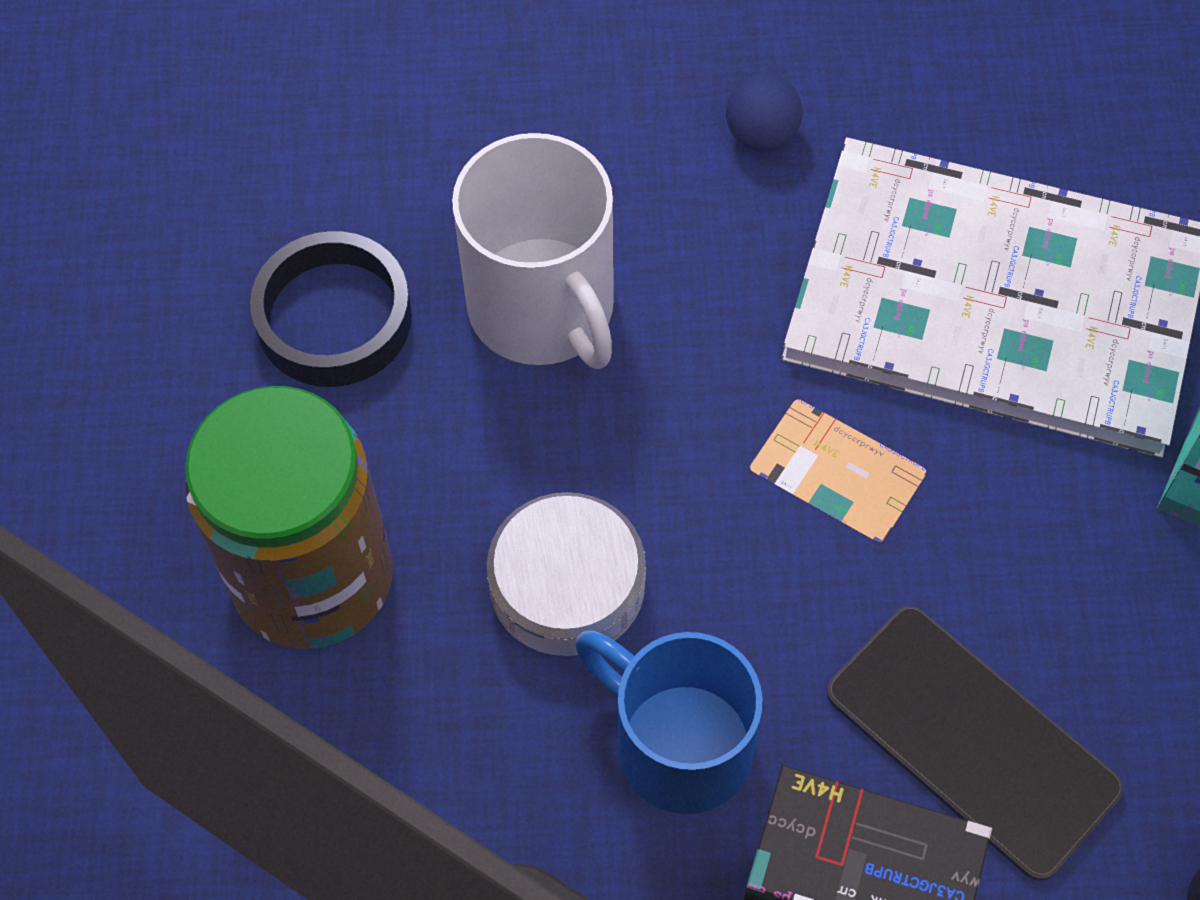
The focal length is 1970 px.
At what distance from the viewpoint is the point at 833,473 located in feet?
3.650

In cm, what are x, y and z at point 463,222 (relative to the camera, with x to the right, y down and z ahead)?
(-7.6, -12.7, 110.1)

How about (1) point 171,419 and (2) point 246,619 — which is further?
(1) point 171,419

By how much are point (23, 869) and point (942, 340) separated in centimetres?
57.9

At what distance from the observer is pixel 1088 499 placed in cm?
110.5

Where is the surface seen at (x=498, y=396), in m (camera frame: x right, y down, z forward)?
(-0.059, -0.031, 1.138)

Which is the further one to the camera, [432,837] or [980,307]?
[980,307]

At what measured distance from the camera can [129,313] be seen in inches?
45.88

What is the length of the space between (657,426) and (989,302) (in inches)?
8.12

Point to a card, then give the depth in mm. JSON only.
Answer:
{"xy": [838, 470], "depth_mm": 1113}

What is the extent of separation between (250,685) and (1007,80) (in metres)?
0.595

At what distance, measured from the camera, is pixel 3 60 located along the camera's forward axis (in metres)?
1.249

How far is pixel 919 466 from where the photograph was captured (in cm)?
111.4

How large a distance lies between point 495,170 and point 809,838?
43.4cm

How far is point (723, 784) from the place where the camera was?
39.19 inches

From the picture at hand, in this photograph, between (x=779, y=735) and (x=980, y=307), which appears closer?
(x=779, y=735)

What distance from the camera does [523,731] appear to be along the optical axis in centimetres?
104.8

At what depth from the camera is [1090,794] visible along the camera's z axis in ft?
3.349
